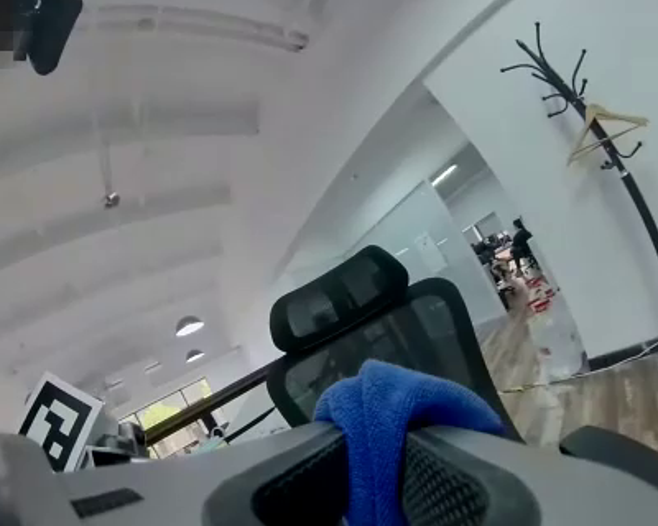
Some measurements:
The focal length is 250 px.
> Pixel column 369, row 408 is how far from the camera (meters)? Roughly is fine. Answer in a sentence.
Pixel column 369, row 408 has a depth from the camera of 0.08m.
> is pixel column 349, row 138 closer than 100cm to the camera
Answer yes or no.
No
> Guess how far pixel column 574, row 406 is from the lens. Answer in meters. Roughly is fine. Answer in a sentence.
Measured from the camera, pixel column 574, row 406 is 0.78m away.
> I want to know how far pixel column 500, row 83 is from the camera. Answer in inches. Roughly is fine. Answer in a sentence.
Pixel column 500, row 83 lies at roughly 42in from the camera.
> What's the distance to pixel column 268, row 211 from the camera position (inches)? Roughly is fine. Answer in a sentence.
Looking through the camera, pixel column 268, row 211 is about 131in away.
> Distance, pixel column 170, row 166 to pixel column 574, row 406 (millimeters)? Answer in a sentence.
The straight-line distance between pixel column 170, row 166 and pixel column 574, row 406 is 4428mm.
